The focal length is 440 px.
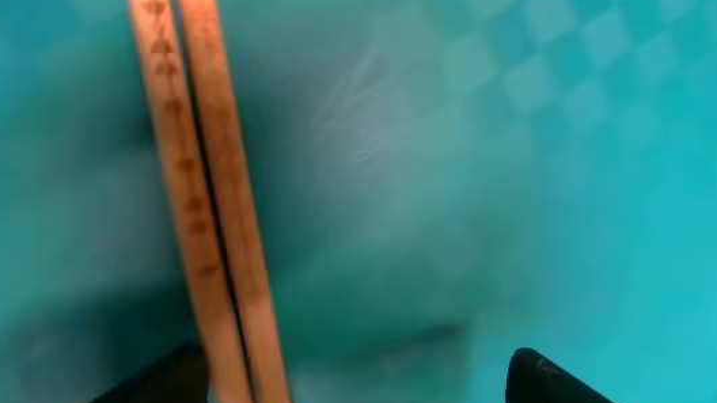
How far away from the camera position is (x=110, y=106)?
8.6 centimetres

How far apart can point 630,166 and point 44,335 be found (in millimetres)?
147

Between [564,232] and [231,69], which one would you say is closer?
[231,69]

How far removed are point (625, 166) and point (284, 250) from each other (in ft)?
0.31

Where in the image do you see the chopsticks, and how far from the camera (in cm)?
(207, 210), 9.1 cm

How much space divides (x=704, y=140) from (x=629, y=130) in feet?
0.09

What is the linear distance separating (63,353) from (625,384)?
0.15 metres

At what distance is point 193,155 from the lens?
0.294 feet

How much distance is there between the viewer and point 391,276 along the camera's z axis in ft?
0.34

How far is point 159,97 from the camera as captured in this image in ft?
0.28

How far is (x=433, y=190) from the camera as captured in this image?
106mm

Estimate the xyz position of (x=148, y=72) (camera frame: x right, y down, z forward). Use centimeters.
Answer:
(-4.1, -2.5, 8.6)

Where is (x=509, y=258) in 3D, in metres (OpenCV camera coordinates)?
(0.039, 0.015, 0.114)

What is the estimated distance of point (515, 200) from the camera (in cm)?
11.3

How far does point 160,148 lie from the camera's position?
8.8 centimetres

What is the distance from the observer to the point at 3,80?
0.268 feet

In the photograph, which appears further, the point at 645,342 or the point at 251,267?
the point at 645,342
